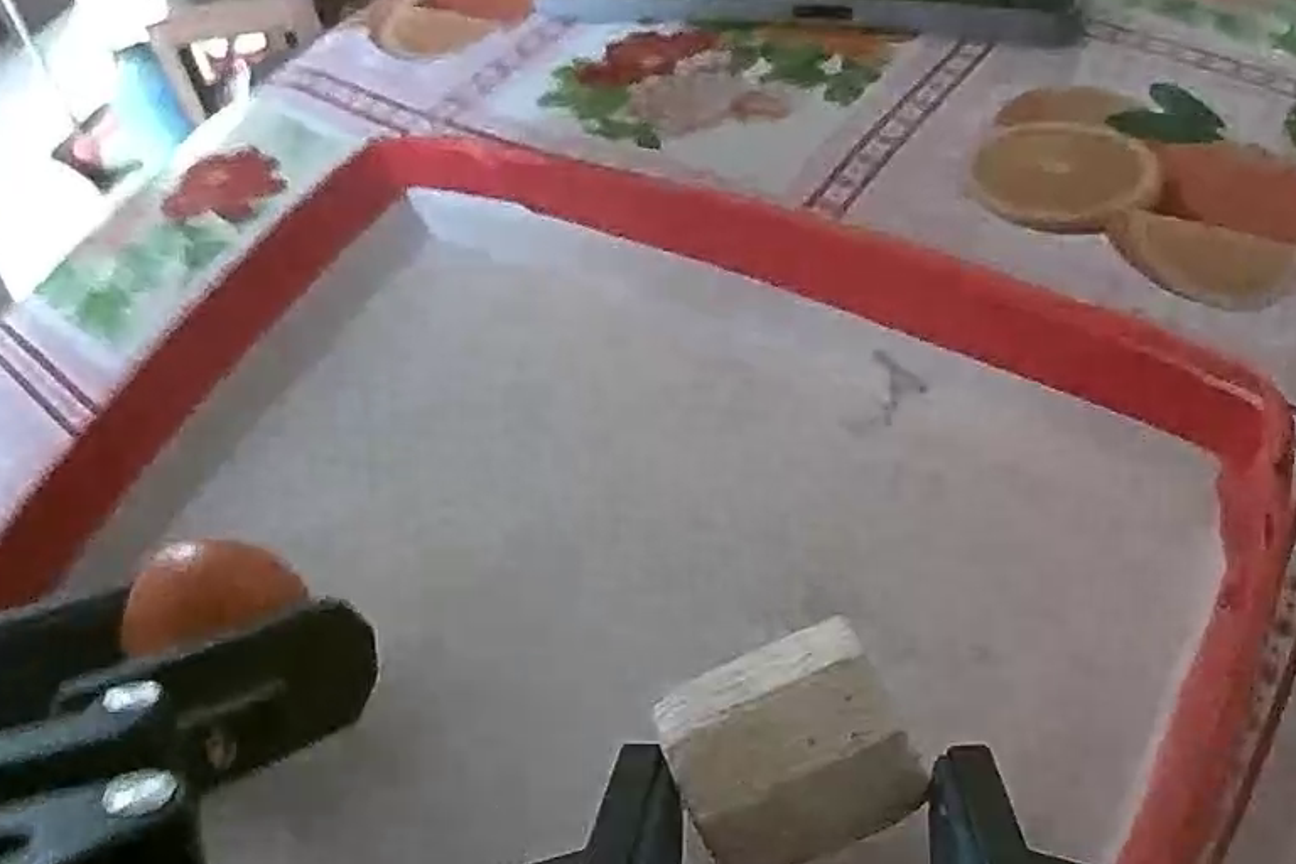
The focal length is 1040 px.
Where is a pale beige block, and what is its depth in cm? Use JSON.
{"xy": [793, 758], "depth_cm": 11.3}
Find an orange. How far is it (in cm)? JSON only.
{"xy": [1036, 172], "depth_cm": 22.8}
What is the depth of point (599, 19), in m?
0.288
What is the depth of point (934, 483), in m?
0.177
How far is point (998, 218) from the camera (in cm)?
21.9
